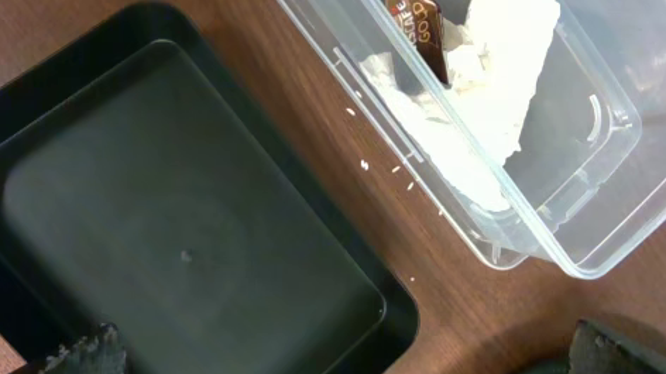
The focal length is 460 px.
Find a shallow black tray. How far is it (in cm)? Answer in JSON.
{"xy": [113, 202], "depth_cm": 29.7}
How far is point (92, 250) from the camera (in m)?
0.293
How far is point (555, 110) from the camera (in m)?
0.375
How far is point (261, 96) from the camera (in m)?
0.322
